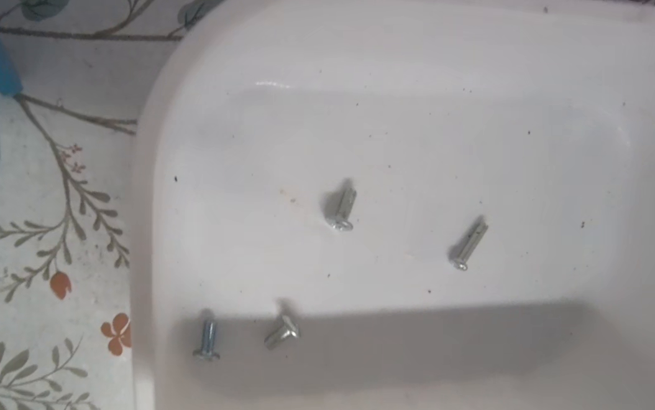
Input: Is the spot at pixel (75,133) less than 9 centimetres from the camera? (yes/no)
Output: no
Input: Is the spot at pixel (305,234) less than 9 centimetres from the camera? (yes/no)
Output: no
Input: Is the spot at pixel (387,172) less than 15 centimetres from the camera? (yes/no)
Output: no
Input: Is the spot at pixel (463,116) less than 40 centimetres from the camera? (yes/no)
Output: yes
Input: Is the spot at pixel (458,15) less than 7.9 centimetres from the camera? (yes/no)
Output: no
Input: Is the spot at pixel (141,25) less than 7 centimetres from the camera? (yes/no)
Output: no
